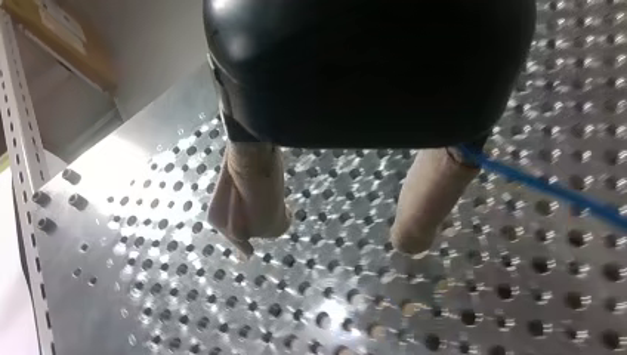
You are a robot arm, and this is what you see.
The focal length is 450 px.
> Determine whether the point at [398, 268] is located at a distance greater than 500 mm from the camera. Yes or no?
no
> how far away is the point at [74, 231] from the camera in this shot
roughly 328 mm
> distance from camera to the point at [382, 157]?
roughly 261 mm
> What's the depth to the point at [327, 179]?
roughly 269 mm
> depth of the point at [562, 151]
roughly 224 mm
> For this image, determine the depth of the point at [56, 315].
roughly 298 mm
